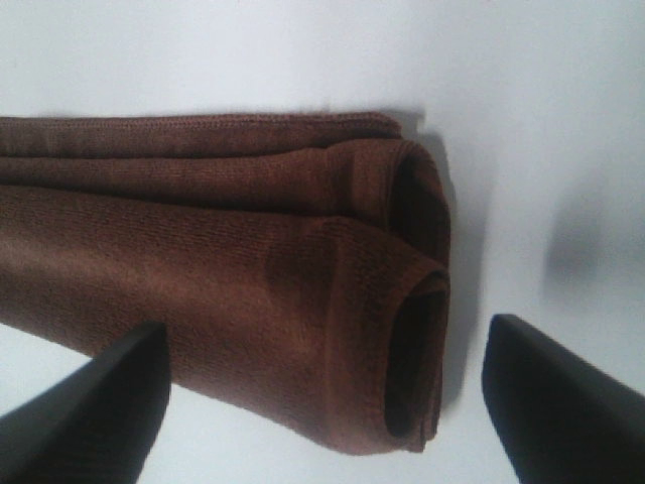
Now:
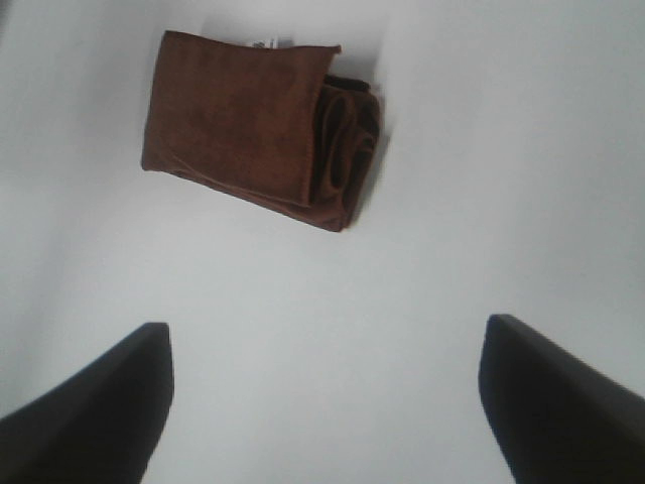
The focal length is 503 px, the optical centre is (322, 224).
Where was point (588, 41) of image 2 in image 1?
out of view
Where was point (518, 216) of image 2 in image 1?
hidden
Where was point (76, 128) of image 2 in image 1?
out of view
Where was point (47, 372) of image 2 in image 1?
out of view
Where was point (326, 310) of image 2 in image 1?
out of view
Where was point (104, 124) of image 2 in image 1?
out of view
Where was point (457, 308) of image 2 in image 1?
out of view
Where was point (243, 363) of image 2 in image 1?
out of view
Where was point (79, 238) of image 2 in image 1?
out of view
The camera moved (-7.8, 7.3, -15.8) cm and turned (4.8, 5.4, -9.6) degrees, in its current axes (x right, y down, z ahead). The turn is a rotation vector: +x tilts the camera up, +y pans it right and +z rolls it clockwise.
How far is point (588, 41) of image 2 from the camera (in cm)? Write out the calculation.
Same point in image 1: out of view, so can't triangulate
Estimated depth ≈ 29.8 cm
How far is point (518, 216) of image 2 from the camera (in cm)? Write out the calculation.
Same point in image 1: hidden, so can't triangulate
Estimated depth ≈ 31.6 cm
